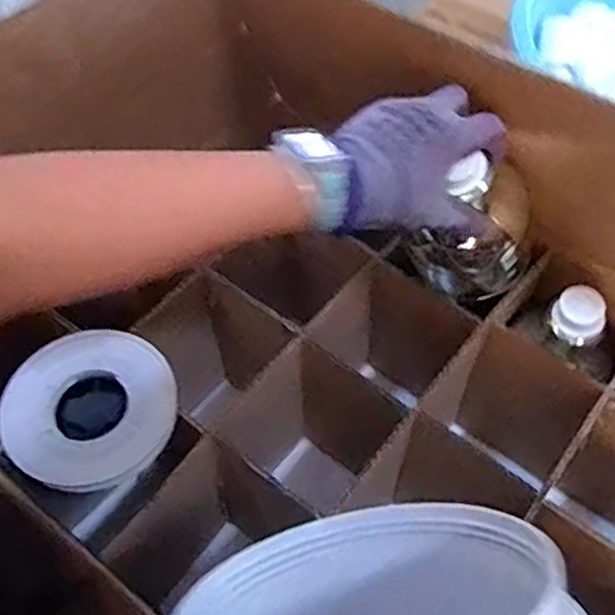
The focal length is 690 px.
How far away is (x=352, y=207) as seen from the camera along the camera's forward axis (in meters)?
0.429

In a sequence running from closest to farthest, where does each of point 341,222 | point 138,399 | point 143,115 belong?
point 341,222
point 138,399
point 143,115

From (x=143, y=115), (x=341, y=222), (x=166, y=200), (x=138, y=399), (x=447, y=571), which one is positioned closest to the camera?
(x=447, y=571)

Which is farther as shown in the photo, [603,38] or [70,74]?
[603,38]

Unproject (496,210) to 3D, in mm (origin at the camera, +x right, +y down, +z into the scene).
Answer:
(149, -76, 542)

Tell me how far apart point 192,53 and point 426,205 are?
0.279 m

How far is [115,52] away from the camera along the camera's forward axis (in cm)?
54.3

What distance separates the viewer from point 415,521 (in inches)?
11.34

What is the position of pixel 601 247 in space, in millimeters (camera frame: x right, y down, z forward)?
(248, -51, 579)

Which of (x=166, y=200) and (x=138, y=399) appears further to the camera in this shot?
(x=138, y=399)

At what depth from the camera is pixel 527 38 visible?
0.640m

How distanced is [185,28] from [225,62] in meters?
0.078

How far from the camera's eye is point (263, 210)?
1.338 feet

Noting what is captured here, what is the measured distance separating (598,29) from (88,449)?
60.0cm

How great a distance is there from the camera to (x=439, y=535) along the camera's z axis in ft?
0.931

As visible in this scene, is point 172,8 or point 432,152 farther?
point 172,8

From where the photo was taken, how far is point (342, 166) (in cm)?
42.1

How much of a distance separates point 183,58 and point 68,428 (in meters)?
0.323

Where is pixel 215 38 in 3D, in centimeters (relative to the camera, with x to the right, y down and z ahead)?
(-8.0, -23.5, 61.0)

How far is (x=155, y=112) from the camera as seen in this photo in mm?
632

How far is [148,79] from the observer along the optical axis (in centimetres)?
59.5

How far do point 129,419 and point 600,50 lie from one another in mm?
548

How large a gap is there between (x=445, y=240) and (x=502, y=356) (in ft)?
0.421
